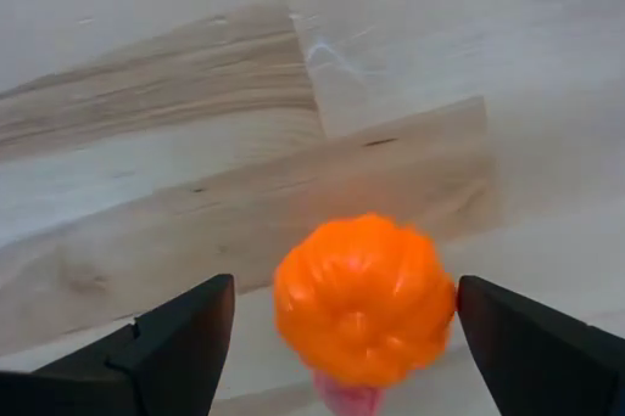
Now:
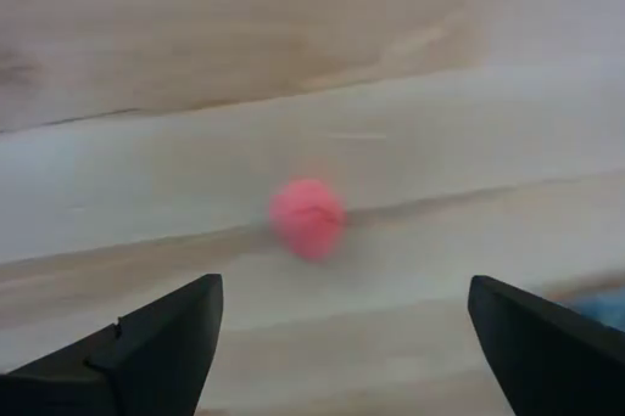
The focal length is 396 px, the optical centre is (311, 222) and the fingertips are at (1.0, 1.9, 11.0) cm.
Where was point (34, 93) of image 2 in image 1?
[107, 298]
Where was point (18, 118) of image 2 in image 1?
[94, 316]
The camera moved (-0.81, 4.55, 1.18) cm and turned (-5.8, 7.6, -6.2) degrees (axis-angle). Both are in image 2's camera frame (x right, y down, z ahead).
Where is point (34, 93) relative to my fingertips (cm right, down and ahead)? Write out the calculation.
Match in image 1: (107, 298)
Lens distortion: small
With the camera's turn undone = (107, 298) rotated by (5.8, -7.6, 6.2) degrees = (33, 235)
Disparity in y = 235 − 93 = 142 px
Pixels from centre = 235 − 222 = 13 px
Depth = (focal length × move down − pixels from centre × move ahead) / disparity = (396 × 4.55 − 13 × 1.18) / 142 = (1801.8 − 15.34) / 142 = 1786.46 / 142 = 12.6 cm
Right of the camera ≈ -9.0 cm
Down from the camera ≈ -4.2 cm
From the fingertips = (right, down, depth) − fingertips = (-9.0, -4.2, 12.6) − (1.0, 1.9, 11.0) = (-10.0, -6.1, 1.6) cm
Between the fingers? no
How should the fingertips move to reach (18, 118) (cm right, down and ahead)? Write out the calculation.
Match in image 1: (94, 316)
Lens distortion: small
With the camera's turn undone = (94, 316) rotated by (5.8, -7.6, 6.2) degrees = (17, 252)
Disparity in y = 252 − 118 = 134 px
Pixels from centre = 252 − 222 = 30 px
Depth = (focal length × move down − pixels from centre × move ahead) / disparity = (396 × 4.55 − 30 × 1.18) / 134 = (1801.8 − 35.4) / 134 = 1766.4 / 134 = 13.2 cm
Right of the camera = (x − centre x) × depth / focal length = (18 − 311) × 13.2 / 396 = -9.8 cm
Down from the camera = (y − centre y) × depth / focal length = (118 − 222) × 13.2 / 396 = -3.5 cm
From the fingertips = (right, down, depth) − fingertips = (-9.8, -3.5, 13.2) − (1.0, 1.9, 11.0) = (-10.8, -5.4, 2.2) cm
Between the fingers? no
